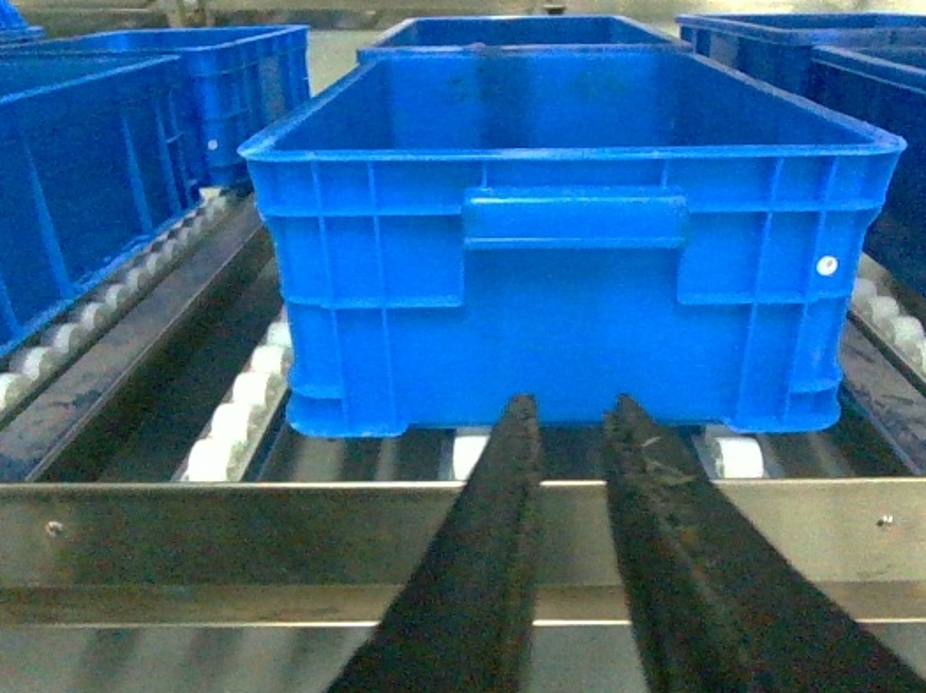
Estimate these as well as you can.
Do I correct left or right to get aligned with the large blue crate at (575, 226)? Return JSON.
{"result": "right"}

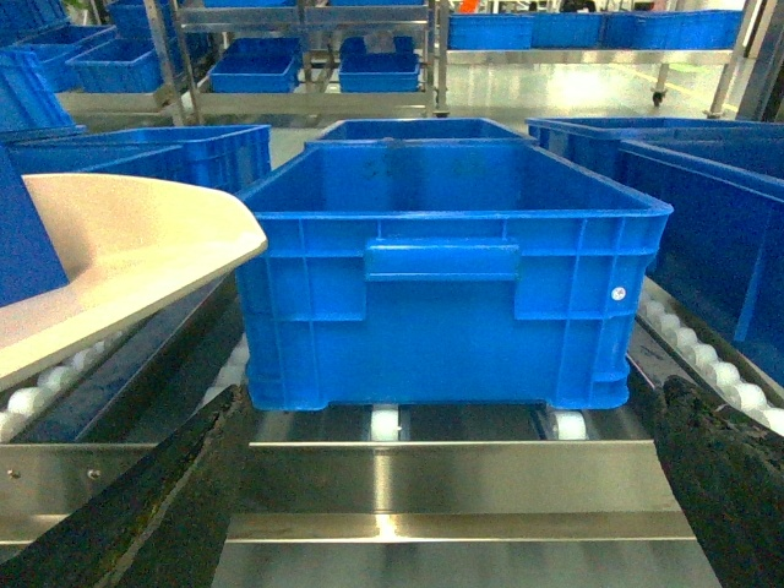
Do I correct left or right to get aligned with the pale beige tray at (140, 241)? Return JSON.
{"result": "left"}

